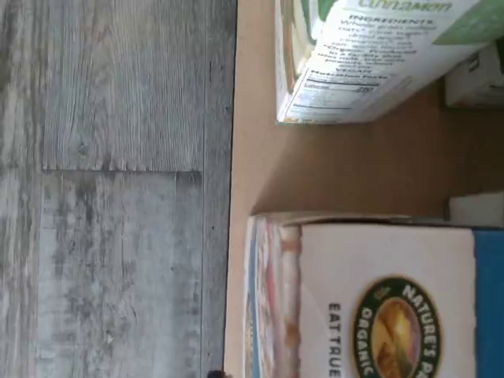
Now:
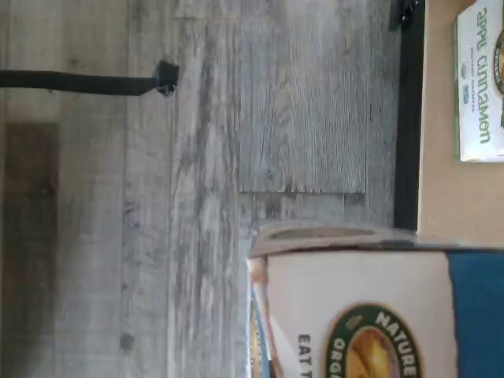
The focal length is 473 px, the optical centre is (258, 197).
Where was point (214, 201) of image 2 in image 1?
[12, 180]
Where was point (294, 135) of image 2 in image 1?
[115, 99]
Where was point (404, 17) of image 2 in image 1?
out of view
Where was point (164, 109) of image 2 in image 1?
out of view
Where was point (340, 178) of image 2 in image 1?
[172, 153]
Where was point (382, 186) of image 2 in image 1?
[224, 163]
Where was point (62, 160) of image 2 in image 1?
out of view
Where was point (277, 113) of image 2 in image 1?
[93, 72]
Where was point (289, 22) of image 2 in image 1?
out of view
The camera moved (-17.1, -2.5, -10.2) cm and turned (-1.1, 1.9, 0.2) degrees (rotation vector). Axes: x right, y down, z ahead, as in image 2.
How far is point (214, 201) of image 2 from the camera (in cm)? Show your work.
Same point in image 1: (12, 180)
Lens distortion: small
Without the rotation = (12, 180) rotated by (1.1, -1.9, -0.2) degrees = (-9, 171)
Disparity in x = -9 − 214 = -223 px
Pixels from centre = -9 − 258 = -267 px
Depth = (focal length × move right − pixels from centre × move ahead) / disparity = (473 × (-17.1) − (-267) × (-10.2)) / (-223) = (-8088.3 − 2723.4) / (-223) = -10811.7 / (-223) = 48.5 cm
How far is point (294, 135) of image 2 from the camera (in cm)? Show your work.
Same point in image 1: (115, 99)
Lens distortion: small
Without the rotation = (115, 99) rotated by (1.1, -1.9, -0.2) degrees = (97, 89)
Disparity in x = 97 − 294 = -197 px
Pixels from centre = 97 − 258 = -161 px
Depth = (focal length × move right − pixels from centre × move ahead) / disparity = (473 × (-17.1) − (-161) × (-10.2)) / (-197) = (-8088.3 − 1642.2) / (-197) = -9730.5 / (-197) = 49.4 cm
